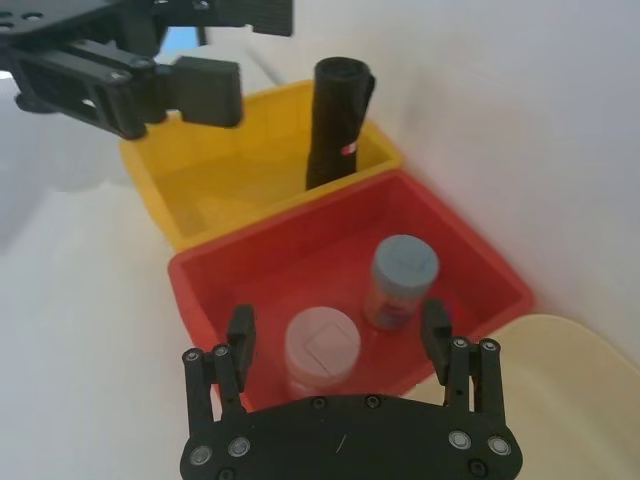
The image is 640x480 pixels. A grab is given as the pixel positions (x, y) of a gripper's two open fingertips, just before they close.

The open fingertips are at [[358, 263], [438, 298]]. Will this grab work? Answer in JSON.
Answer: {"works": true}

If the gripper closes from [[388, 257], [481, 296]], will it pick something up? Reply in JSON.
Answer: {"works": false, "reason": "finger_hits_object"}

